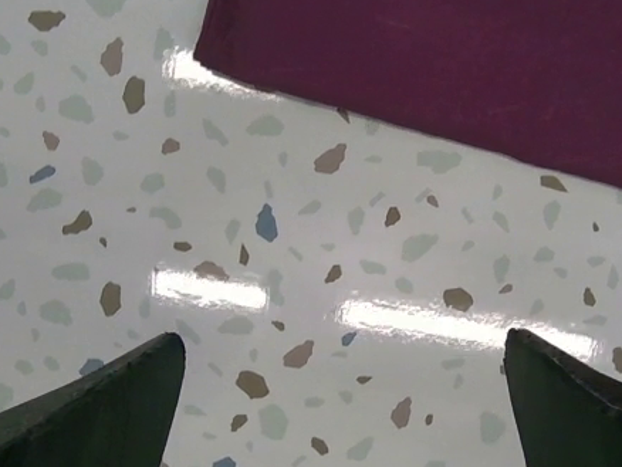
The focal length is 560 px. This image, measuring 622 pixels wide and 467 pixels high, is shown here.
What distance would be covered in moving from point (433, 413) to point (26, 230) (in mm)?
266

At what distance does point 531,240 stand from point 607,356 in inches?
3.58

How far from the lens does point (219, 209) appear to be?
331 mm

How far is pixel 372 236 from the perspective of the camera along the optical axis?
32.7cm

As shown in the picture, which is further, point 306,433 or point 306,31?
point 306,433

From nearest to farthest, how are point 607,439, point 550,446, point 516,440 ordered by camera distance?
point 607,439 < point 550,446 < point 516,440

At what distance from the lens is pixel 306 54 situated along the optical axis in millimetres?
315

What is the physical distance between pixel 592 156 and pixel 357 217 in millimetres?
145

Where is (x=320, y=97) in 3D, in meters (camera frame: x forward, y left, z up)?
(0.316, -0.006, 0.077)

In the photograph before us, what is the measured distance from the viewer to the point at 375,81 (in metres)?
0.314

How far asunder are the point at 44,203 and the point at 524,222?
0.921 feet

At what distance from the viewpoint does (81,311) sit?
343mm

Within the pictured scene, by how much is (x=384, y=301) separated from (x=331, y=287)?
33mm

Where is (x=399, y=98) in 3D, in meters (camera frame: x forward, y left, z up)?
(0.315, -0.051, 0.077)

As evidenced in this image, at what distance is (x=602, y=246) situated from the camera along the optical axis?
320 millimetres

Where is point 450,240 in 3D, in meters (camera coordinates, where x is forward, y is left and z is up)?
(0.325, -0.084, -0.004)

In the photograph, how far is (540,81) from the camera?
30.8 centimetres

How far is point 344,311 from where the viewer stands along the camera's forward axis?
0.334 meters

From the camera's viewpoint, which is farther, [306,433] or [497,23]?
[306,433]

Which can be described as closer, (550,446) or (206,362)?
(550,446)

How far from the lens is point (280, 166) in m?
0.326

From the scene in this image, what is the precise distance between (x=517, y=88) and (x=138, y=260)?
242 mm

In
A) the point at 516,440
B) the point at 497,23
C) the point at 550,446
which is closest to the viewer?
the point at 550,446
